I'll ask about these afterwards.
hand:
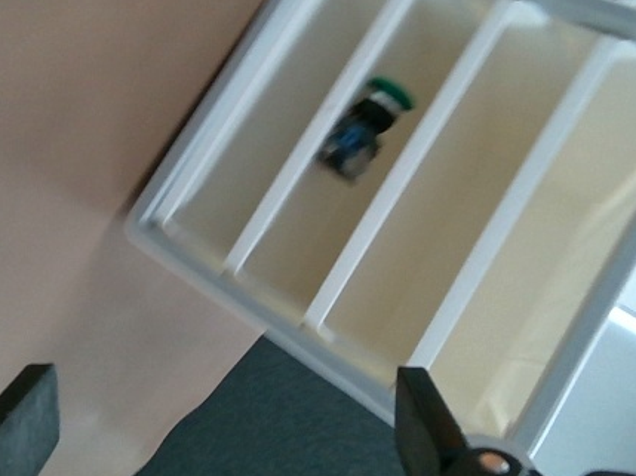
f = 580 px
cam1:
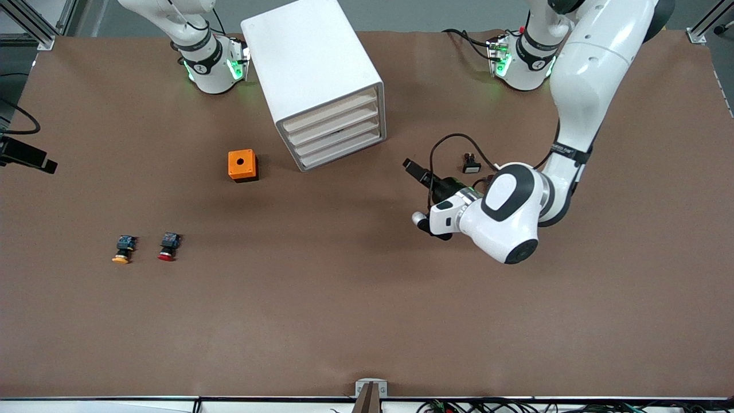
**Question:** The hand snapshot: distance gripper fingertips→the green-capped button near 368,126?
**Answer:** approx 292 mm

